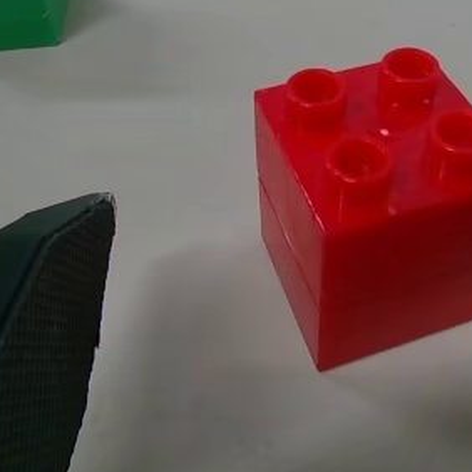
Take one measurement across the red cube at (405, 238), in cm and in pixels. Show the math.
Physical size ~ 4.5 cm
Opposite edges: (348, 71), (437, 330)
Size in pixels = sqrt((437 - 348)**2 + (330 - 71)**2) = 274 px
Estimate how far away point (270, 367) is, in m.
0.10
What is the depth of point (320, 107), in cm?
9.3
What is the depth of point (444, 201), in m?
0.09
